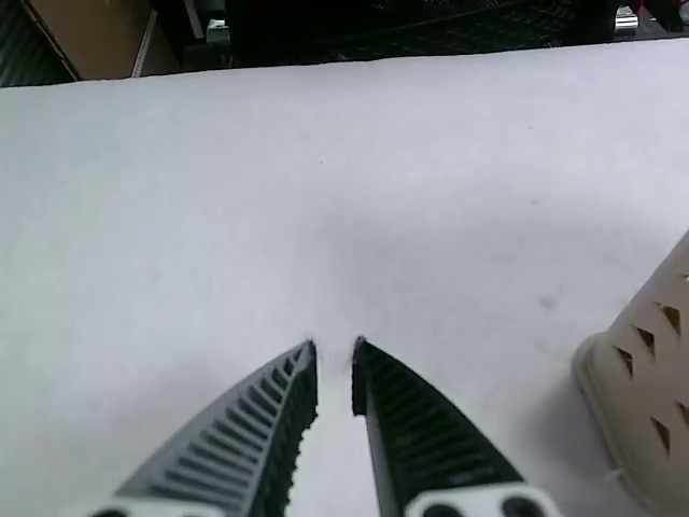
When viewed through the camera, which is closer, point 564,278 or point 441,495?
point 441,495

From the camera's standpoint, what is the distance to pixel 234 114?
1.015 feet

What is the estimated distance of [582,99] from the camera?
1.023 ft

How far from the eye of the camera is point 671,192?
0.875ft

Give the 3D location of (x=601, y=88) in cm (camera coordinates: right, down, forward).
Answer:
(16.6, -11.1, 31.7)

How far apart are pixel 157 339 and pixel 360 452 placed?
0.341 ft

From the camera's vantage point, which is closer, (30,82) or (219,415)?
(219,415)

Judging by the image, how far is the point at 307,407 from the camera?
121 mm

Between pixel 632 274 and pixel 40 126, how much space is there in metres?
0.351

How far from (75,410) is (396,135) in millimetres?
221

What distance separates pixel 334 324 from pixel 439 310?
0.050m

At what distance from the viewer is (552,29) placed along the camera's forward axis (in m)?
0.565

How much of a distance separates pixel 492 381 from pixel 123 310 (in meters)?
0.172

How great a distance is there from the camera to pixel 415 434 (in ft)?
0.318

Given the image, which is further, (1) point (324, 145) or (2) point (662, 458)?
(1) point (324, 145)

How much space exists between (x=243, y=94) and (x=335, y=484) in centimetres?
24.4

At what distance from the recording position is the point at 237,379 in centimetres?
21.0

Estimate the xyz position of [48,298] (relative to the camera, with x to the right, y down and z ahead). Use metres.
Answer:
(-0.143, 0.019, 0.235)

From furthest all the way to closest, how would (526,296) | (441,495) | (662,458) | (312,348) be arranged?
(526,296)
(662,458)
(312,348)
(441,495)

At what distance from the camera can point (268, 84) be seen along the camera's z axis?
0.325m

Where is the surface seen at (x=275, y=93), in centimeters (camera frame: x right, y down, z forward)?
(-4.6, -11.0, 32.0)

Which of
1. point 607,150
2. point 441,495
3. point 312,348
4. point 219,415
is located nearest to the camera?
point 441,495

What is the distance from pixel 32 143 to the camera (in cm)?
29.8
